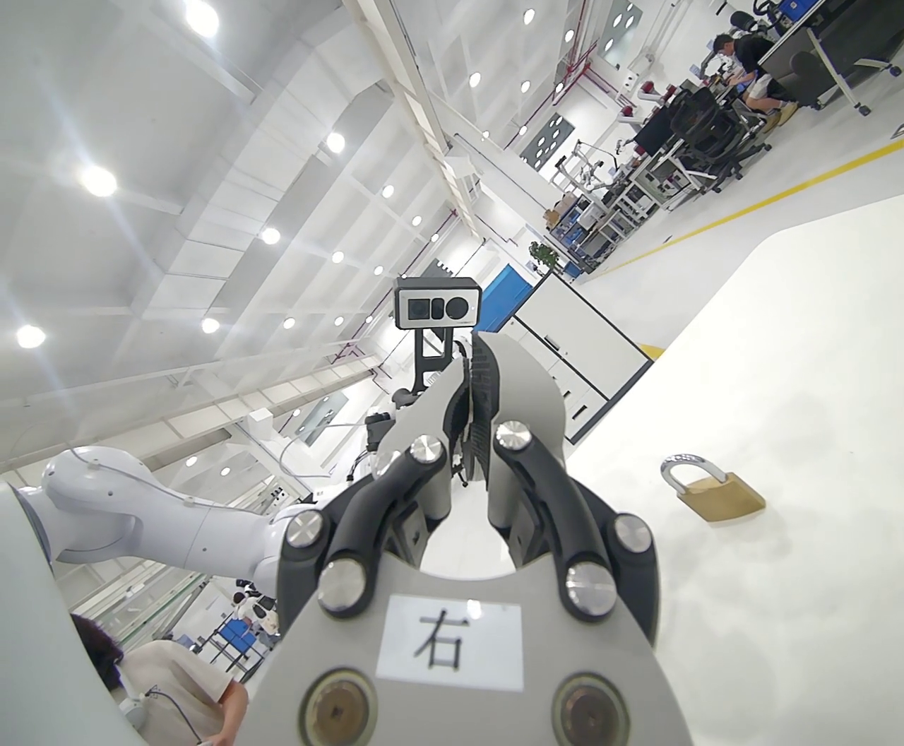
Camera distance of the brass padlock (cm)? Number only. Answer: 22.5
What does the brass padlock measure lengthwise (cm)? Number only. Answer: 6.5
